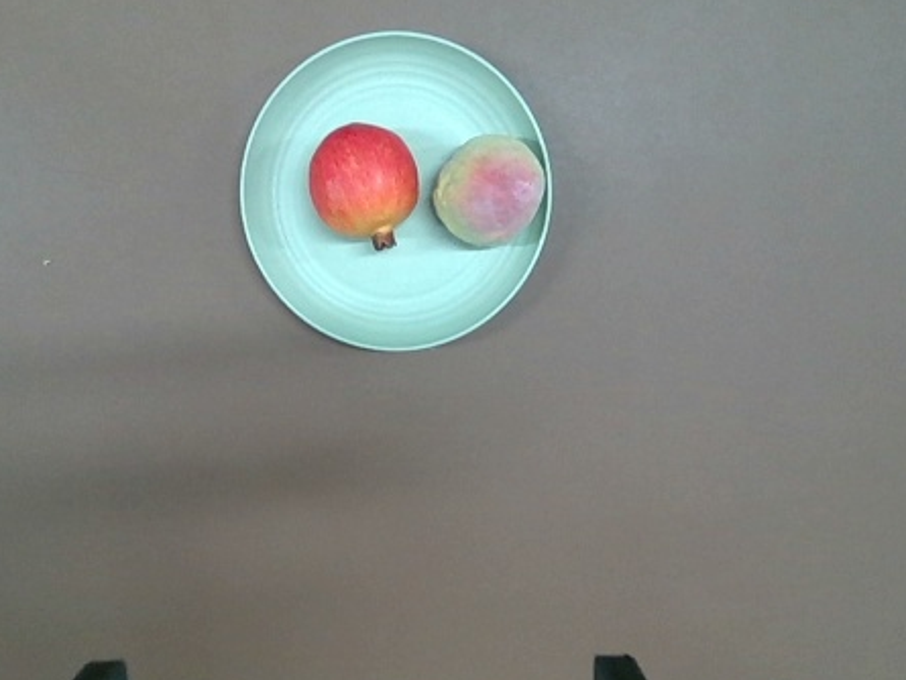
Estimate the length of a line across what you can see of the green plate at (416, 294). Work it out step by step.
True size ≈ 22.5 cm
Edges: (395, 33), (395, 349)
Apparent size = 349 - 33 = 316 px
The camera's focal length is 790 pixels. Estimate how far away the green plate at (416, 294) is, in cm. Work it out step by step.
Distance = focal length · true size / apparent size = 790 · 22.5 / 316 = 56.2 cm
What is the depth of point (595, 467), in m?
0.634
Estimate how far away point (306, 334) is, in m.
0.615
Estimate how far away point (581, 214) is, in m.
0.592
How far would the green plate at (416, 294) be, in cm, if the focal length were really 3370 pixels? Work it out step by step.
Distance = focal length · true size / apparent size = 3370 · 22.5 / 316 = 240.0 cm
